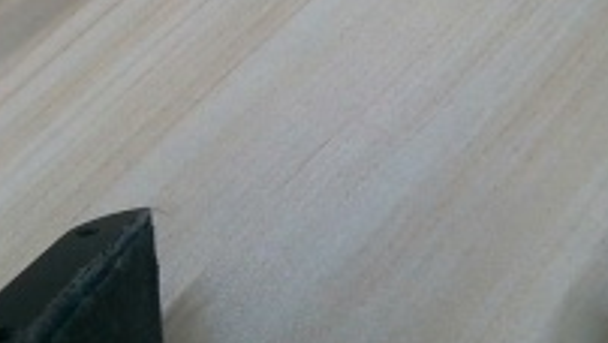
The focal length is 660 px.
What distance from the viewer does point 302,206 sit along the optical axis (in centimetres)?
11.7

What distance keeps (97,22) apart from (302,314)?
78 mm

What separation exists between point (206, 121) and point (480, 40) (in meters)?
0.058

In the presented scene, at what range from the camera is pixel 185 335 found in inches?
4.17

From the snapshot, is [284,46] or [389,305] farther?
[284,46]

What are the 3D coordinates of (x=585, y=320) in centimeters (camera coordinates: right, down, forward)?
(4.6, 2.4, 10.3)

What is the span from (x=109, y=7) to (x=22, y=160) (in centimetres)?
3.9

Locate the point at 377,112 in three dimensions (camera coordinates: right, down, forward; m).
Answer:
(0.014, -0.011, 0.126)

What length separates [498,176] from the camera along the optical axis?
11.7cm

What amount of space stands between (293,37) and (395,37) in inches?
0.83

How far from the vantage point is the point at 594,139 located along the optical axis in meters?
0.120

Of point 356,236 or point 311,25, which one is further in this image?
point 311,25

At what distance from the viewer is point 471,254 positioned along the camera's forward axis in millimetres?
110

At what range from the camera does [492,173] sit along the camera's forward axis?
11.8 centimetres

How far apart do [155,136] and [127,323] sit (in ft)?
0.171

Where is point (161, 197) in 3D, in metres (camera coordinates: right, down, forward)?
(-0.025, 0.005, 0.119)

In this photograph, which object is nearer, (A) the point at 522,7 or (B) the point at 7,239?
(B) the point at 7,239

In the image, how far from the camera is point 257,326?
106 millimetres

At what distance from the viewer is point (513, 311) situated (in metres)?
0.104

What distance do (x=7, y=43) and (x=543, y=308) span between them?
0.383ft

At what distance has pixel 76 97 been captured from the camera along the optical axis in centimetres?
13.2
